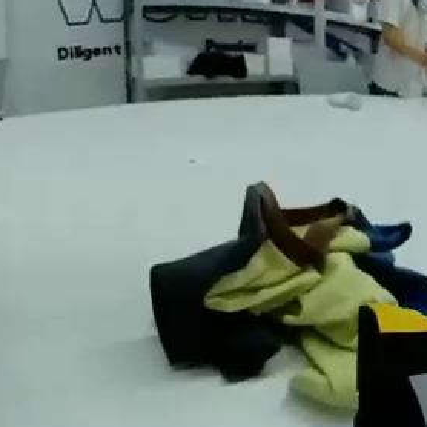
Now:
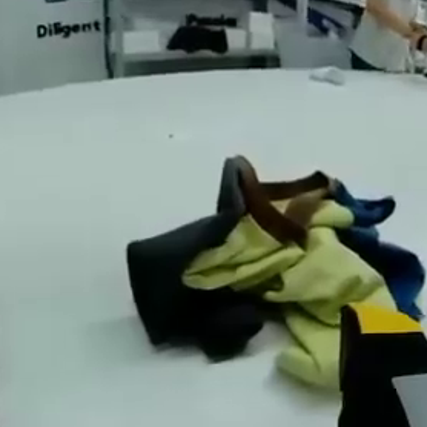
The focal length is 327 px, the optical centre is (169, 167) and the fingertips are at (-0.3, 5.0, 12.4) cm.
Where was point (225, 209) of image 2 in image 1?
[246, 234]
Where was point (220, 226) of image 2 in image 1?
[241, 250]
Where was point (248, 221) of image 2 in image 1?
[268, 246]
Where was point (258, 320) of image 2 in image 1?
[275, 343]
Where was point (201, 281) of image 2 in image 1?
[222, 304]
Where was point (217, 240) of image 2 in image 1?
[238, 264]
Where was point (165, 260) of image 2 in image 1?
[188, 282]
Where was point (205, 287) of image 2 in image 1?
[225, 310]
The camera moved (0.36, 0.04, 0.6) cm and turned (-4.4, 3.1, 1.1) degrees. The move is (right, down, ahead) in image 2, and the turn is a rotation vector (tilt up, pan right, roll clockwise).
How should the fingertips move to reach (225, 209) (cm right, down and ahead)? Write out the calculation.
Same point in image 1: (246, 234)
Lens distortion: small
Corrected for the turn = (246, 234) rotated by (4.4, -3.1, -1.1) degrees = (228, 206)
Disparity in x = 228 - 225 = 3 px, too small to triangulate
Estimated depth ≈ 21.1 cm
Right of the camera = (x - centre x) × depth / focal length = (225 - 169) × 21.1 / 327 = 3.6 cm
Down from the camera = (y - centre y) × depth / focal length = (209 - 167) × 21.1 / 327 = 2.7 cm
From the fingertips = (right, down, depth) - fingertips = (3.6, 2.7, 21.1) - (-0.3, 5.0, 12.4) = (3.9, -2.3, 8.7) cm
Between the fingers? no
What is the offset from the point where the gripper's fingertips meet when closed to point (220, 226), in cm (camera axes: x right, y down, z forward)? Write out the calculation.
Same point in image 1: (241, 250)
Lens distortion: small
Corrected for the turn = (241, 250) rotated by (4.4, -3.1, -1.1) degrees = (223, 222)
Disparity in y = 222 - 226 = -4 px, too small to triangulate
Estimated depth ≈ 20.0 cm
Right of the camera = (x - centre x) × depth / focal length = (220 - 169) × 20.0 / 327 = 3.1 cm
Down from the camera = (y - centre y) × depth / focal length = (226 - 167) × 20.0 / 327 = 3.6 cm
From the fingertips = (right, down, depth) - fingertips = (3.1, 3.6, 20.0) - (-0.3, 5.0, 12.4) = (3.4, -1.4, 7.6) cm
Between the fingers? no
